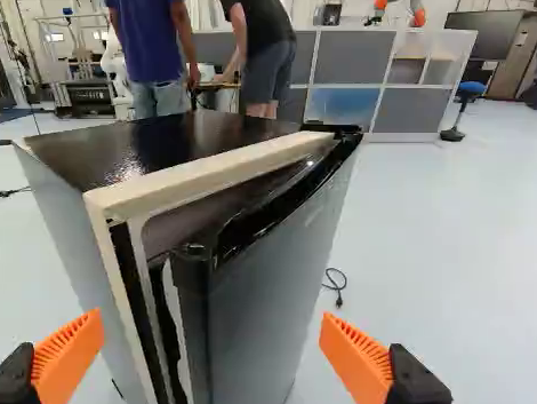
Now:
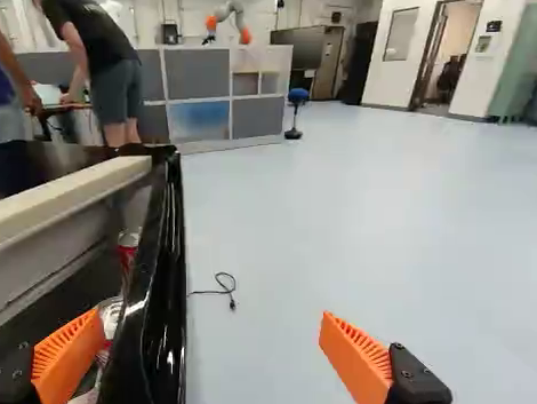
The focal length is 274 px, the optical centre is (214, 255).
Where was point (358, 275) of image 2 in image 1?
[503, 314]
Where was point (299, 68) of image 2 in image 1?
[477, 57]
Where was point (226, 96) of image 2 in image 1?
[378, 84]
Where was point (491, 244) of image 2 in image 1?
out of view
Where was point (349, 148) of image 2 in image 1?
[526, 162]
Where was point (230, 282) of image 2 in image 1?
[340, 279]
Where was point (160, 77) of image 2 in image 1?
[311, 59]
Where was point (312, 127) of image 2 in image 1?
[480, 130]
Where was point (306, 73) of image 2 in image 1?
[485, 65]
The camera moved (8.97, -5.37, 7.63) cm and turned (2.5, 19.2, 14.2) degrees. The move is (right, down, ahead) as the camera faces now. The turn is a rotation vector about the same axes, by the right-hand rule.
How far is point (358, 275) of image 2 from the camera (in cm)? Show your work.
Match in image 1: (503, 314)
Lens distortion: too large to triangulate
Depth ≈ 148.4 cm
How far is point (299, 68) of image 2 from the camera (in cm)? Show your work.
Match in image 1: (477, 57)
Lens distortion: too large to triangulate
Depth ≈ 752.6 cm
